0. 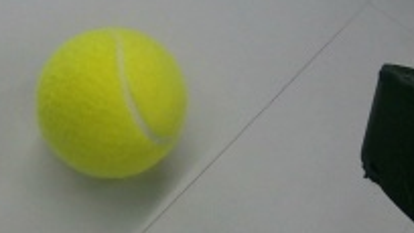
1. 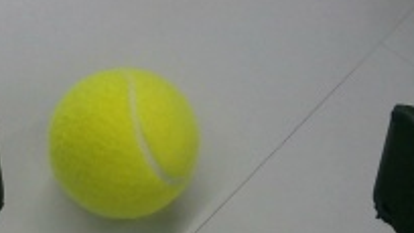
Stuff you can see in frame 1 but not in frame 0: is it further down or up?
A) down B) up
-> B
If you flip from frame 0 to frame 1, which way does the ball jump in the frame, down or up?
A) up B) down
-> B
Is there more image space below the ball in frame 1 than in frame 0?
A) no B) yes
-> A
